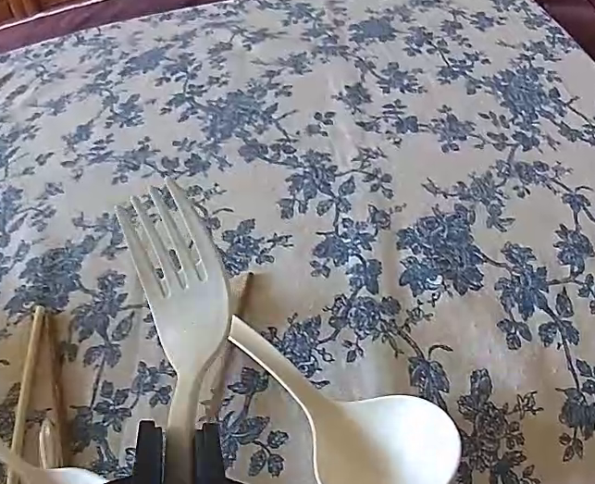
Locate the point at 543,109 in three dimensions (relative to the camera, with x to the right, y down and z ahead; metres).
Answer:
(0.190, -0.102, 0.398)

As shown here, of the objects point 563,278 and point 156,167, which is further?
point 156,167

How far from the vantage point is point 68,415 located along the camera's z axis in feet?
0.818

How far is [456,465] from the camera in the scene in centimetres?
18.6

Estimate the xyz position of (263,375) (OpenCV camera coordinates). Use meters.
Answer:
(-0.015, 0.061, 0.258)

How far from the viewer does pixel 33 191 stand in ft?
1.308

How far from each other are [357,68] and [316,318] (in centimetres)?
27.3

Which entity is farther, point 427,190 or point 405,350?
point 427,190

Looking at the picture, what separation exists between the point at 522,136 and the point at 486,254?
12.3 cm

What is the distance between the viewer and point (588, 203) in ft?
1.045

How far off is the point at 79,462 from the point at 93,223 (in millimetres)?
175

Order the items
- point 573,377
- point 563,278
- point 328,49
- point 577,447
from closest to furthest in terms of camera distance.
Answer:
point 577,447 → point 573,377 → point 563,278 → point 328,49

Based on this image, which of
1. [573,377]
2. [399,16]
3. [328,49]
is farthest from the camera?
[399,16]

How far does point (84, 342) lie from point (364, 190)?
7.35 inches

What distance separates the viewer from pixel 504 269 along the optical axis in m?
0.288

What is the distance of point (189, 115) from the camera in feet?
1.465

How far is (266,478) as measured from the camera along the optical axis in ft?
0.716

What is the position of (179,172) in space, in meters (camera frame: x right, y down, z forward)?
(-0.080, -0.048, 0.386)

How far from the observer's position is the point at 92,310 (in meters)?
0.300

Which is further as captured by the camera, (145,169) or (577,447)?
(145,169)

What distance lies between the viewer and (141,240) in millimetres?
167

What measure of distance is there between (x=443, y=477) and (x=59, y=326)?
218mm

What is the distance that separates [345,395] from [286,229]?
11.7cm
